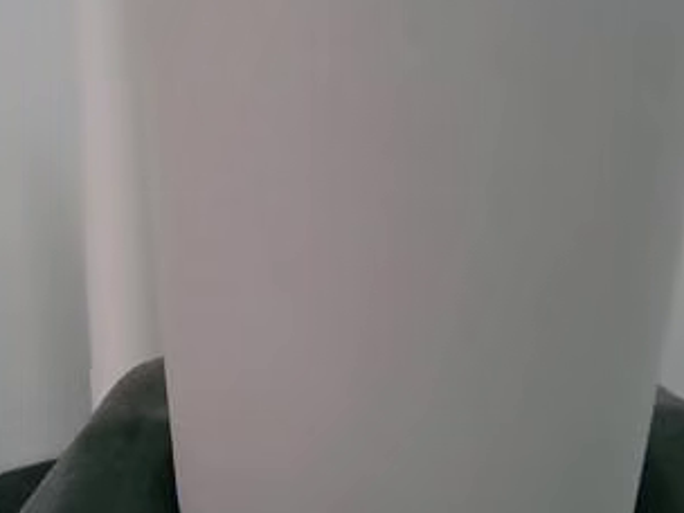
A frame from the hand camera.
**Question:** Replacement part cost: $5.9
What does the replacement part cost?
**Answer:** $5.9

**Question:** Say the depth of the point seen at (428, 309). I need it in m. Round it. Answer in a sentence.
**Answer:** Measured from the camera, the point seen at (428, 309) is 0.05 meters away.

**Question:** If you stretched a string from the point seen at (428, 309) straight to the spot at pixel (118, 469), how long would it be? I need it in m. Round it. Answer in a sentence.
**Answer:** Taking depth into account, the point seen at (428, 309) and the spot at pixel (118, 469) are 0.03 meters apart.

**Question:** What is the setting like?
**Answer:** The background is pale and blurry with soft vertical bands, and the location can't be identified.

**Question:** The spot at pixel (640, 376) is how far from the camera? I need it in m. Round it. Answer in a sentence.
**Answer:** From the viewpoint of this photo, the spot at pixel (640, 376) is 0.06 meters away.

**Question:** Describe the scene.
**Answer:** A plain, pale grey surface with a faint pinkish tint fills most of the view. Dark shapes, probably the gripper's fingers, show at the lower left and lower right edges. Behind them is a pale, blurry background with soft vertical shading.

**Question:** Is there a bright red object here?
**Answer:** No, nothing bright red.

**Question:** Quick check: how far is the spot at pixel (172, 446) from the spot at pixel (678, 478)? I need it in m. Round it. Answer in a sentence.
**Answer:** The estimated distance from the spot at pixel (678, 478) to the spot at pixel (172, 446) is 0.04 meters.

